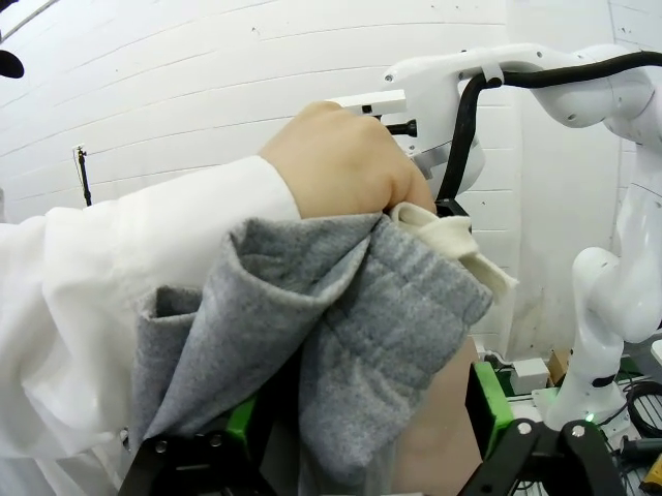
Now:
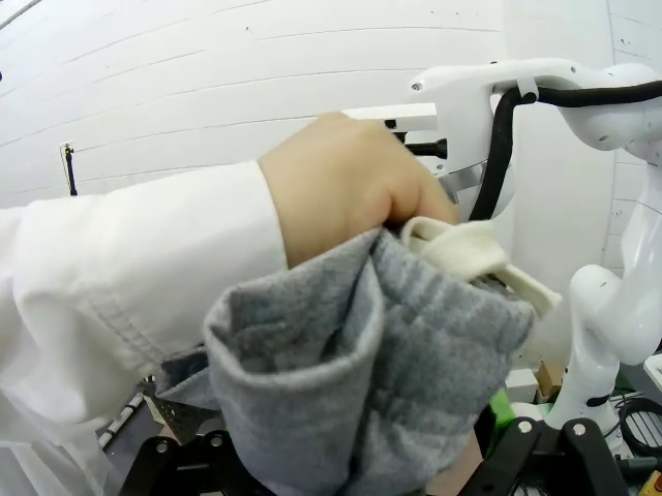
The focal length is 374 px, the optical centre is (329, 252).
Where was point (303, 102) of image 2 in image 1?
[310, 100]
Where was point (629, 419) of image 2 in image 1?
[637, 401]
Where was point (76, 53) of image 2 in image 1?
[84, 58]
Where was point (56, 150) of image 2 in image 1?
[67, 154]
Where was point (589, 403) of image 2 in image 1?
[594, 383]
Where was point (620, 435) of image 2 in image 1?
[627, 417]
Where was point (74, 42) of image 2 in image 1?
[82, 48]
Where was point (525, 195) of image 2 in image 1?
[531, 186]
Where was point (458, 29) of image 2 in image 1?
[460, 23]
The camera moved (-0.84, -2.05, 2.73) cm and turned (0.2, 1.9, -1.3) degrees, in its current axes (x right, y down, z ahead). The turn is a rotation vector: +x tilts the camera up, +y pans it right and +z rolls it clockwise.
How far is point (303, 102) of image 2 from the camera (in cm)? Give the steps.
In image 1: (310, 100)
Lens distortion: too large to triangulate
Depth ≈ 162.9 cm
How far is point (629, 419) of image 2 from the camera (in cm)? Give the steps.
In image 1: (637, 401)
Lens distortion: too large to triangulate
Depth ≈ 65.1 cm
